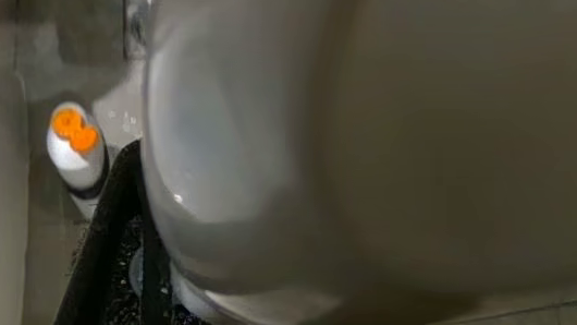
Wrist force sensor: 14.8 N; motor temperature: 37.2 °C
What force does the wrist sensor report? 14.8 N
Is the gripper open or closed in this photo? Can't tell from this view
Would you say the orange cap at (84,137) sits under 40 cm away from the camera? no
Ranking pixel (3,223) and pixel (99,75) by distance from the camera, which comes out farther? pixel (99,75)
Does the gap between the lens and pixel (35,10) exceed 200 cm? no
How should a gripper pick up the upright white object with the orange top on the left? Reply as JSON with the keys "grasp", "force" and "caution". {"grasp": "around the white body, below the orange top", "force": "gentle", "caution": "keep it upright and avoid bumping the black edge beside it"}
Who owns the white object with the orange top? The photo doesn't show who owns it, so I can't tell.
